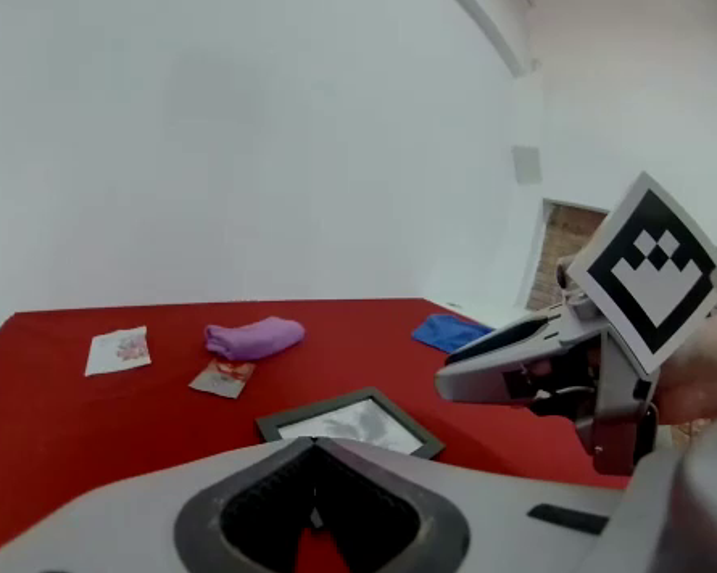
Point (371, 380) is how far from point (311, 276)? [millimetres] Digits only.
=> 367
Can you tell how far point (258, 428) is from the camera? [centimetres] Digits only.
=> 19
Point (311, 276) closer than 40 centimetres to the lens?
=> Nope.
